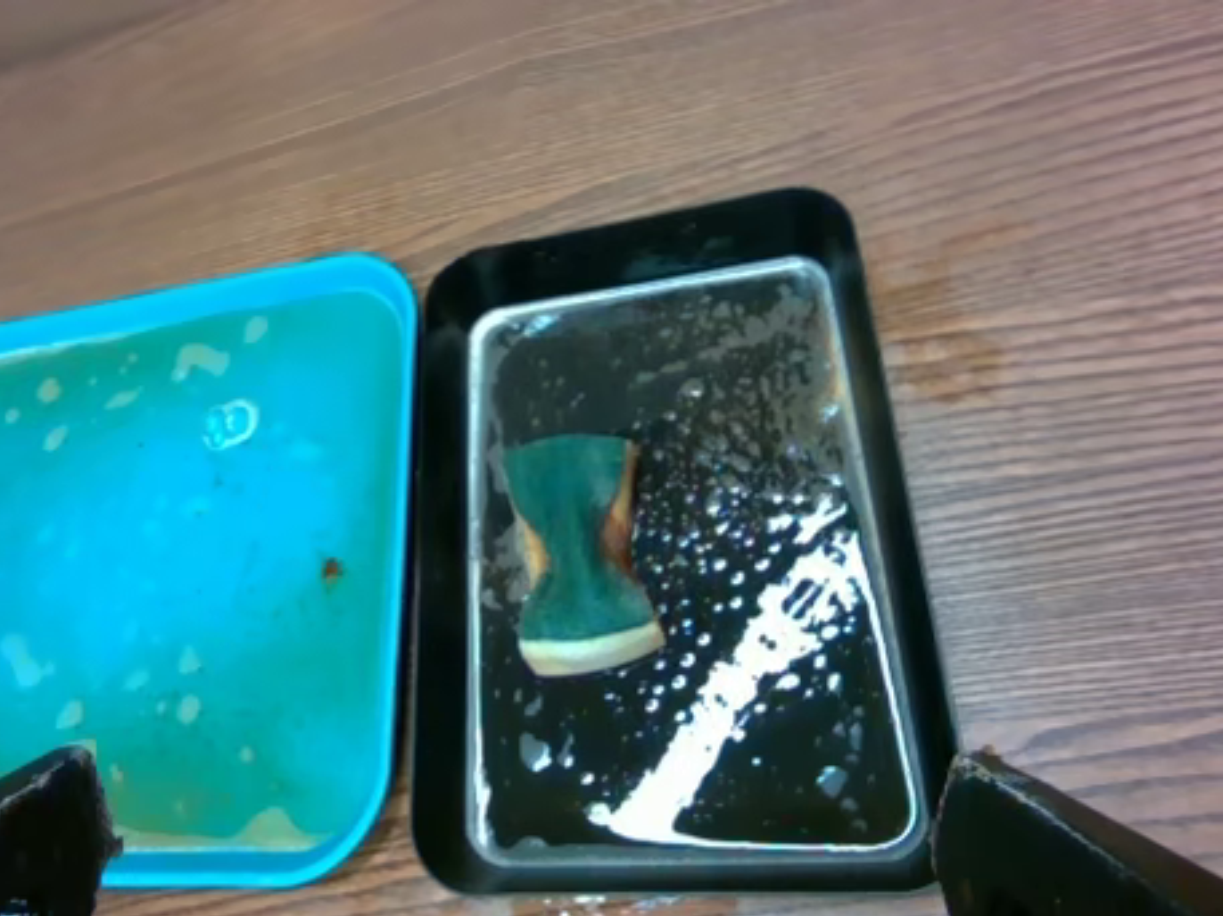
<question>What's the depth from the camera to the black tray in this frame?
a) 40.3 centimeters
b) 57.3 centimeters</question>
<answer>a) 40.3 centimeters</answer>
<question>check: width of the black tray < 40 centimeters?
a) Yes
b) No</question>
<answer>a) Yes</answer>
